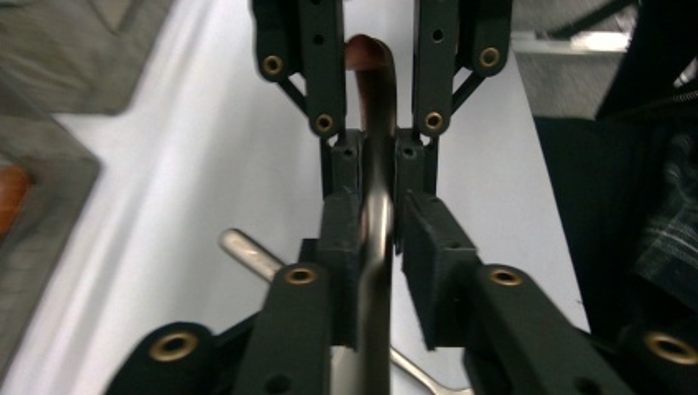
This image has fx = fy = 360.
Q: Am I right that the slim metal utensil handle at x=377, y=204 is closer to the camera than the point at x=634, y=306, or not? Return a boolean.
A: true
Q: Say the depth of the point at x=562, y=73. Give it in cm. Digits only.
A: 108.2
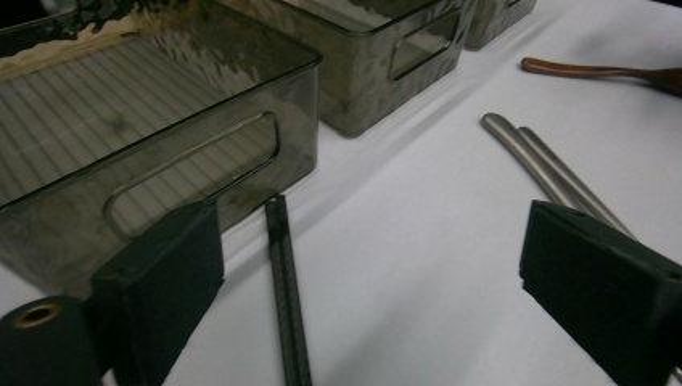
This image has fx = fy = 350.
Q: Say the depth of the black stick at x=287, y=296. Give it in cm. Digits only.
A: 17.4
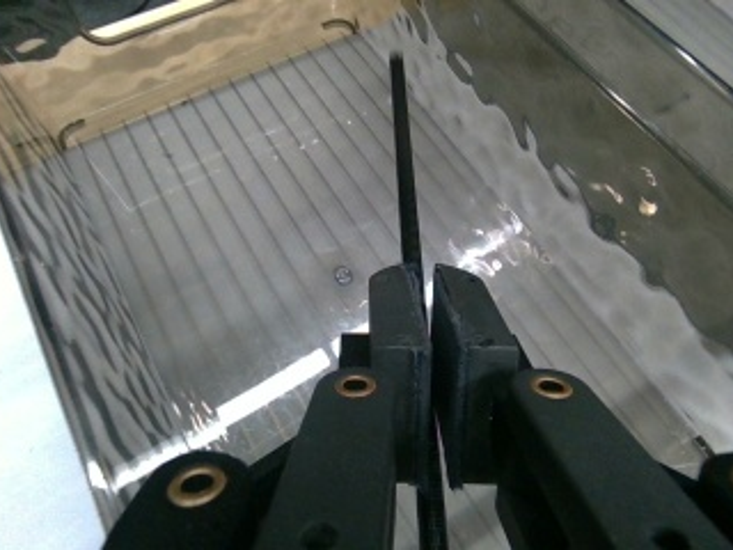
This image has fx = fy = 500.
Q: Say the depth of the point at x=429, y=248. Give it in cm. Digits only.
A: 19.8
